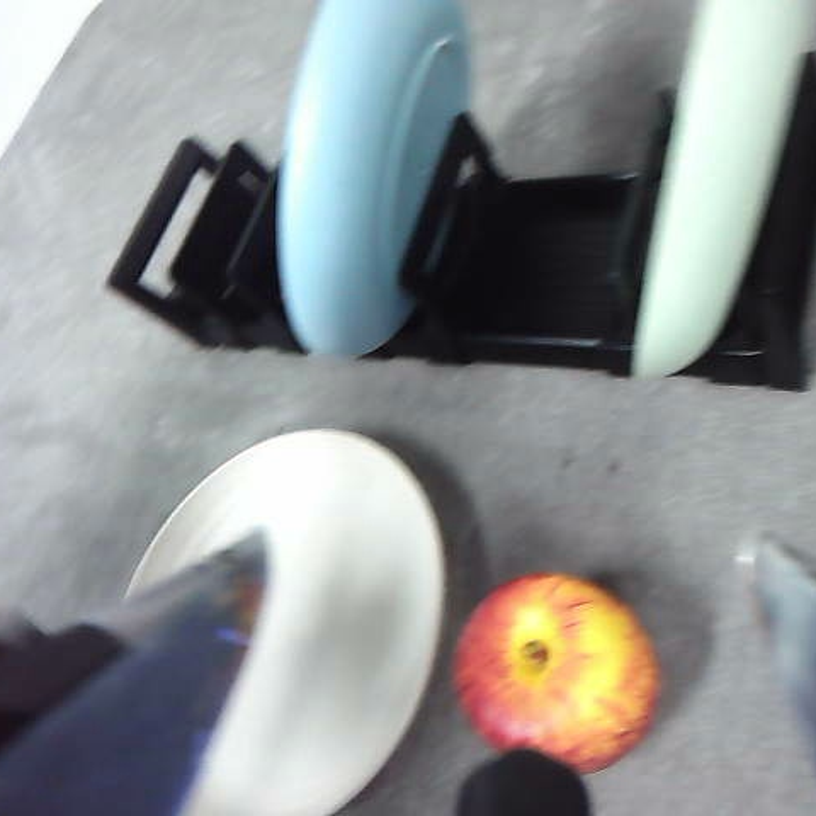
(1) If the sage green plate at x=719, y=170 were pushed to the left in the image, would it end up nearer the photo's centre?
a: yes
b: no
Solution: a
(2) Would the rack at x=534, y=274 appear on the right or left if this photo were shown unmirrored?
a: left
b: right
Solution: b
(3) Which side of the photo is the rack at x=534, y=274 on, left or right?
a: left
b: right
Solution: b
